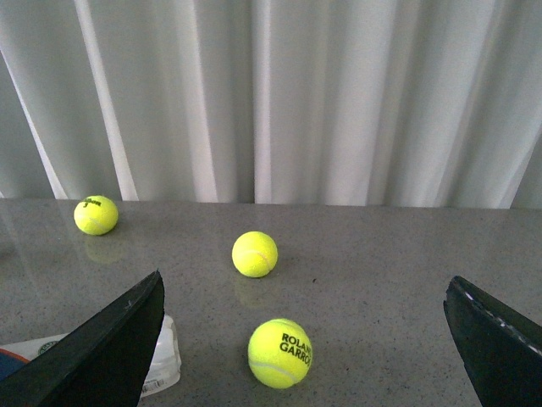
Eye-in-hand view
depth to the spot at (169, 205) - 28 in.
farther from lens, the spot at (235, 84) or the spot at (407, 273) - The spot at (235, 84).
the spot at (406, 138) minus the spot at (124, 378) depth - 23 in.
viewer distance to the spot at (195, 34) - 21 in.
